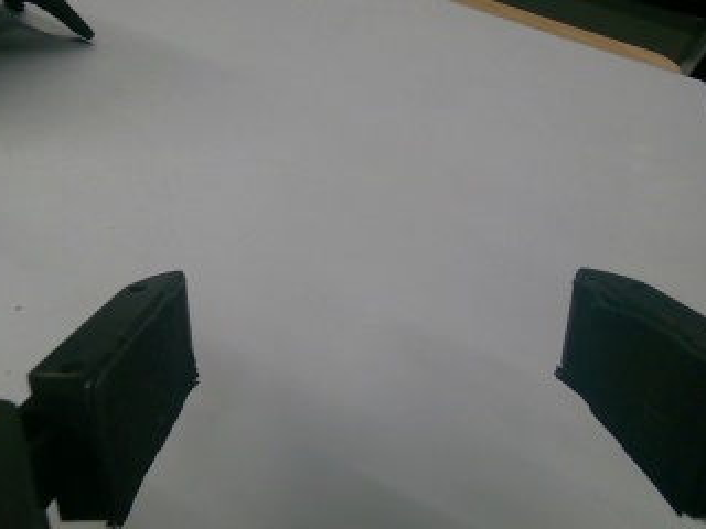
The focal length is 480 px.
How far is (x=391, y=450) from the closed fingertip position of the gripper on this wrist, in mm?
51

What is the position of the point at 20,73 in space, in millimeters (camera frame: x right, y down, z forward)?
(-156, -89, 217)

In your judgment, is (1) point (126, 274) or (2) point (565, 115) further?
(2) point (565, 115)

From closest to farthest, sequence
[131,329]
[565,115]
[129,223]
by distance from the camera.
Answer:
1. [131,329]
2. [129,223]
3. [565,115]

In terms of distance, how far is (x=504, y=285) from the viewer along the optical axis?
18.6 centimetres

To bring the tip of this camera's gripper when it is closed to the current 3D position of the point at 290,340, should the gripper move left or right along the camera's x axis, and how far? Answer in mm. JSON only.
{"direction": "left", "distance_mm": 24}

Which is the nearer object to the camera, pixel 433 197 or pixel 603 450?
pixel 603 450

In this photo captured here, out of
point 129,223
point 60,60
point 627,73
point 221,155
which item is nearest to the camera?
point 129,223

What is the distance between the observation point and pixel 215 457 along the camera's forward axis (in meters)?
0.124

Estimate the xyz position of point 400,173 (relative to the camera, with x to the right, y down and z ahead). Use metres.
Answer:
(0.021, -0.042, 0.221)

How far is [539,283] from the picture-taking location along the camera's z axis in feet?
0.625

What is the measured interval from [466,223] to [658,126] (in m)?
0.184

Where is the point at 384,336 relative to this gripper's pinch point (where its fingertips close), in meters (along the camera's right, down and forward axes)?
(0.006, 0.017, 0.047)

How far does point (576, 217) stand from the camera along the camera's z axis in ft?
0.737

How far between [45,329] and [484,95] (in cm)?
25.5

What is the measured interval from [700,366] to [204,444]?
0.362 feet

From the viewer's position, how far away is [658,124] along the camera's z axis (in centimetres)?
30.4

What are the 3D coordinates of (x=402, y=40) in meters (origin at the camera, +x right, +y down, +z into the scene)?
(0.033, -0.148, 0.317)

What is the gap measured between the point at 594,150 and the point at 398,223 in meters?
0.142

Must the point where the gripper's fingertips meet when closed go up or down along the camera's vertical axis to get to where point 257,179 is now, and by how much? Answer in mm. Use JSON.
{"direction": "up", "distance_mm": 42}

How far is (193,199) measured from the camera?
0.184 meters

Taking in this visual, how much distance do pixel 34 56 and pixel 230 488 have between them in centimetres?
23.1

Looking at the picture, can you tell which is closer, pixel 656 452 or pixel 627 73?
pixel 656 452

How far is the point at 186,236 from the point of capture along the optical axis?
6.73 inches

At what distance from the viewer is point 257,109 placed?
0.764 ft

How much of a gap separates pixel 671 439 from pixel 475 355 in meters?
0.090

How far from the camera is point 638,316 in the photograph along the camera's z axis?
0.077m
